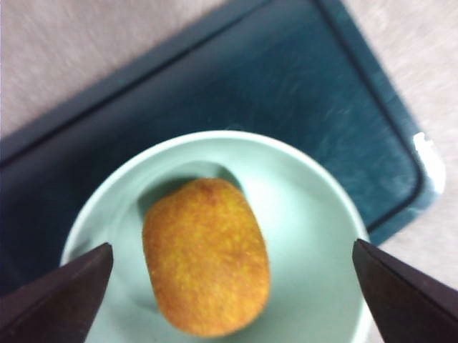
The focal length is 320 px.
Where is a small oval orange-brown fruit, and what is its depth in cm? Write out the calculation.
Pixel: (206, 257)
Opposite edges: (149, 273), (264, 243)
Size in pixels = √((264 − 149)² + (273 − 243)²) = 119 px
Actual size ≈ 5.3 cm
Depth = focal length × actual size / size in pixels = 320 × 5.3 / 119 = 14.3 cm
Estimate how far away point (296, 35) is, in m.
0.186
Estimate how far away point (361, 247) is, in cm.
11.4
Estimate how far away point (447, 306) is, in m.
0.076
